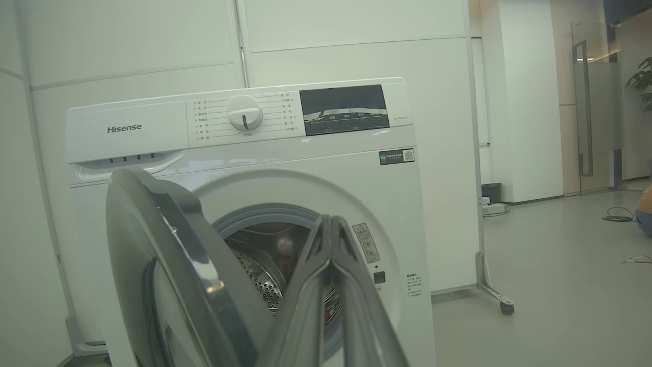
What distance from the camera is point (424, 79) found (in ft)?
3.213

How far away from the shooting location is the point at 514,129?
2.525 meters

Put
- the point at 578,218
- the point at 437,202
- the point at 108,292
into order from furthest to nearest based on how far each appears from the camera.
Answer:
1. the point at 578,218
2. the point at 437,202
3. the point at 108,292

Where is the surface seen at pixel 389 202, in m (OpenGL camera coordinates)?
(0.113, -0.013, -0.438)

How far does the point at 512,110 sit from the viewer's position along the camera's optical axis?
249.9 cm

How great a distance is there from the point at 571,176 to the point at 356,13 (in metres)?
3.115

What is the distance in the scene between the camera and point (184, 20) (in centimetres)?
88.5

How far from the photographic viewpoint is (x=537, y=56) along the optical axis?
8.039 feet

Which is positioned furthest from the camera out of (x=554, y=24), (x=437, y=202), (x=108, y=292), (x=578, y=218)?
(x=554, y=24)

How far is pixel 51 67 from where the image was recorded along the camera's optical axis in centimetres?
83.4

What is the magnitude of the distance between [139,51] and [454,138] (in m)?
1.237

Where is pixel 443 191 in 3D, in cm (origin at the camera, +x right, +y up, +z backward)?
(49.2, 1.5, -103.7)

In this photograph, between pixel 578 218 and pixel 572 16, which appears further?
pixel 572 16

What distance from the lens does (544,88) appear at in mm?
2480

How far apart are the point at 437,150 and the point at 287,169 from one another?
2.634 ft

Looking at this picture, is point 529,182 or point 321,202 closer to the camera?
point 321,202

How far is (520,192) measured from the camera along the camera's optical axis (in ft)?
8.680

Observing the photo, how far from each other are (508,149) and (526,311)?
2175 mm

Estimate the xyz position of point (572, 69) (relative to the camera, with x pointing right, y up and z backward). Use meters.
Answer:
(2.638, 1.345, -2.511)

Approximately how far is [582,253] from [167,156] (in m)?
2.082

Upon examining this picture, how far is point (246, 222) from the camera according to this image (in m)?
0.420

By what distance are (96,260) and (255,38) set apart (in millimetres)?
872
